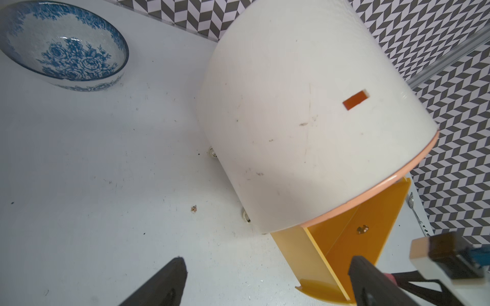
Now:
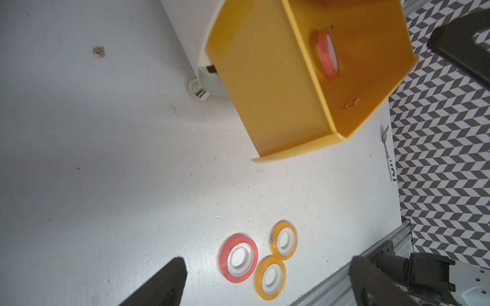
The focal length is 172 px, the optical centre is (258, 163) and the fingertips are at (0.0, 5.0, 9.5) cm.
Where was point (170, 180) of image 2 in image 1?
[233, 291]
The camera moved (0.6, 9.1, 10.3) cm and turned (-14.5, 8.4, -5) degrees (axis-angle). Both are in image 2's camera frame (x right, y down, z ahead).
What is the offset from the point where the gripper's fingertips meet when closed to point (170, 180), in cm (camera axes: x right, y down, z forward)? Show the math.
In image 1: (233, 291)
Lens distortion: small, but non-square pixels can throw off triangulation
Depth by eye ~ 19.5 cm
Right of the camera = (x - centre x) * depth / focal length = (170 - 258) * 19.5 / 172 = -10.0 cm
Down from the camera = (y - centre y) * depth / focal length = (180 - 163) * 19.5 / 172 = 1.9 cm
From the fingertips = (right, down, depth) - fingertips = (-10.0, 1.9, 19.5) - (0.0, 5.0, 9.5) = (-10.0, -3.1, 10.0) cm
Between the fingers? no
